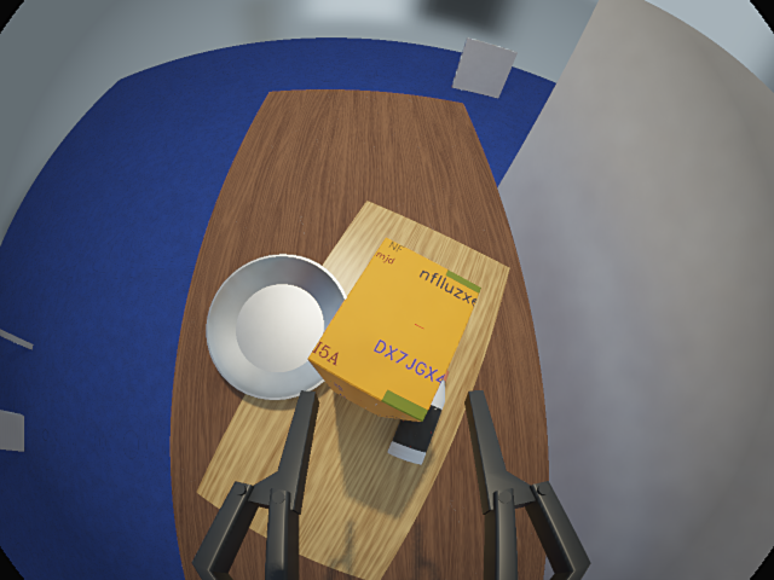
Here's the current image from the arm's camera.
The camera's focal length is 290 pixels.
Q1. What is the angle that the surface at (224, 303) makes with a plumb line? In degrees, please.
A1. 58

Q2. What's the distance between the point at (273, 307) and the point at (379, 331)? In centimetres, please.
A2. 27

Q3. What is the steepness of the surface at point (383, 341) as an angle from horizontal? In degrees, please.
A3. 0

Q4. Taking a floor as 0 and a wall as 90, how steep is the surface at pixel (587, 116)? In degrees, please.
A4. 90

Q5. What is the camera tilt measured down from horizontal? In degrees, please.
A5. 65

